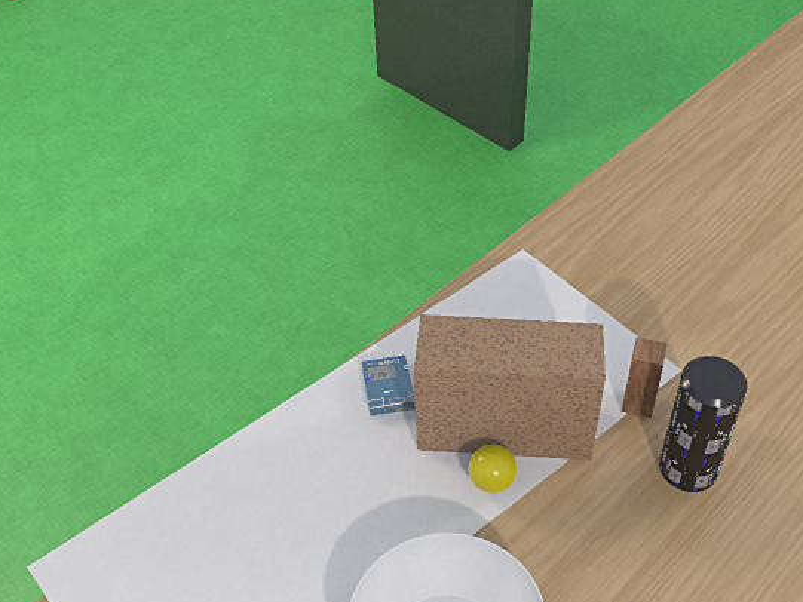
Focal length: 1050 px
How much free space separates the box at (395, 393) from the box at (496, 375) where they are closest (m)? 0.006
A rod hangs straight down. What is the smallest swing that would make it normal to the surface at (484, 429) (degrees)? 90
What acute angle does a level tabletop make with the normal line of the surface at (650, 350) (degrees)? 90
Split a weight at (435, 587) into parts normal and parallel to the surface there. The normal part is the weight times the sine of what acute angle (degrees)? 57
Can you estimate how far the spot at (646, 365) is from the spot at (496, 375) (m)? 0.149
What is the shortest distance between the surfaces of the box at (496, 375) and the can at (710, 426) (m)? 0.061
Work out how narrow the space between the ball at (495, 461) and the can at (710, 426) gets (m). 0.131
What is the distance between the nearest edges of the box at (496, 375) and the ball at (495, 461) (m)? 0.008
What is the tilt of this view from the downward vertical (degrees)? 43
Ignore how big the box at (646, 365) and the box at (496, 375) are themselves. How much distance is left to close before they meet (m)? 0.029
